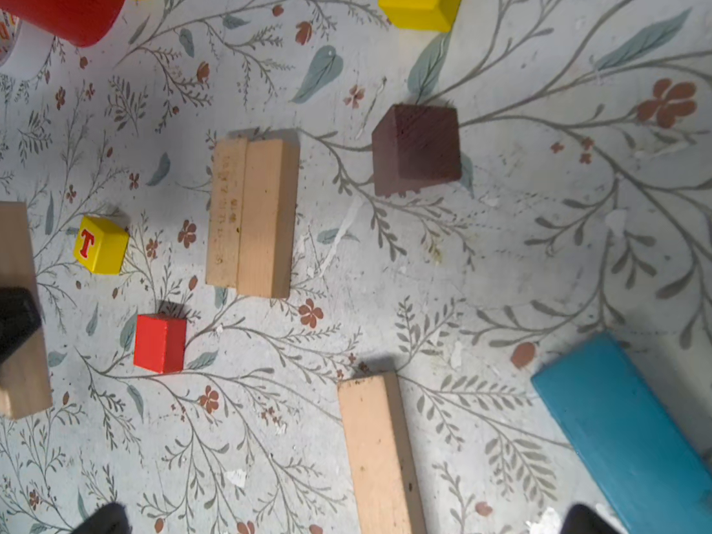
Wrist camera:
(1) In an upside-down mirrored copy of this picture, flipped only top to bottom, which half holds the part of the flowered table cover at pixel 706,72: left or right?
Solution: right
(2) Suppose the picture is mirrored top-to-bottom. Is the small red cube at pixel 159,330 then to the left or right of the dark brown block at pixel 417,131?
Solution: left
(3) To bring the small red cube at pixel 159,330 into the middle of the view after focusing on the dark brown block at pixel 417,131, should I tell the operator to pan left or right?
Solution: left
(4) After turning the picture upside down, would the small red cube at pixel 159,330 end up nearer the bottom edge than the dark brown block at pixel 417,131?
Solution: no
